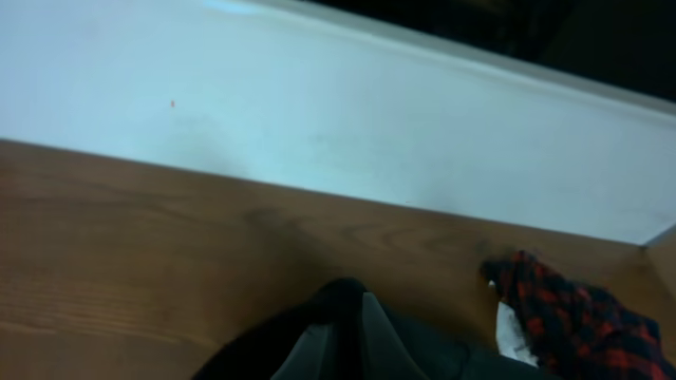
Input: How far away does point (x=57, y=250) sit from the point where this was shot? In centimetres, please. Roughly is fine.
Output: Maybe 55 centimetres.
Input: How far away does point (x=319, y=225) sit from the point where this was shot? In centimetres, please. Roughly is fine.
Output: Maybe 73 centimetres.
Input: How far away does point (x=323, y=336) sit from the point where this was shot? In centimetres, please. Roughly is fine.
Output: Maybe 7 centimetres.
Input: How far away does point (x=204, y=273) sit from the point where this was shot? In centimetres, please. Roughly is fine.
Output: Maybe 59 centimetres.
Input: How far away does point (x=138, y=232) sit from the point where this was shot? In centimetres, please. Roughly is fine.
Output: Maybe 61 centimetres.
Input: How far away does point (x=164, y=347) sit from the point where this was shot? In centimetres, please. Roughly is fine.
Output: Maybe 50 centimetres.
